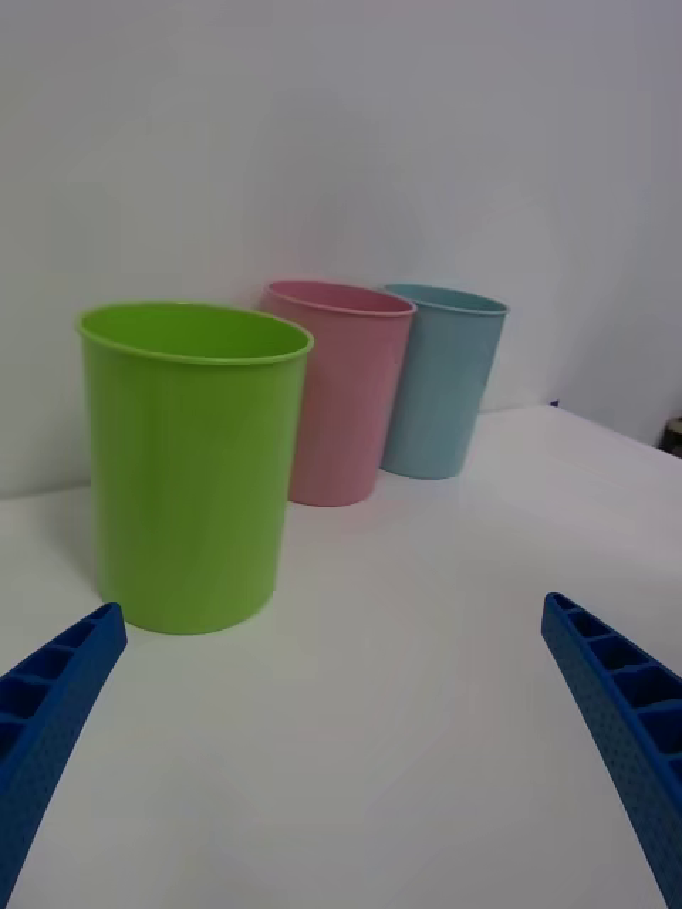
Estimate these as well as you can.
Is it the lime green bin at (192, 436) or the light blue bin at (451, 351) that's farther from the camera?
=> It's the light blue bin.
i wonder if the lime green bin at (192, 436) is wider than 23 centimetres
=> No.
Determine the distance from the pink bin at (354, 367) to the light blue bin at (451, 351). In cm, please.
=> 14.6 centimetres
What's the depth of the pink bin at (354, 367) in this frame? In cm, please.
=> Estimated at 57.1 centimetres.
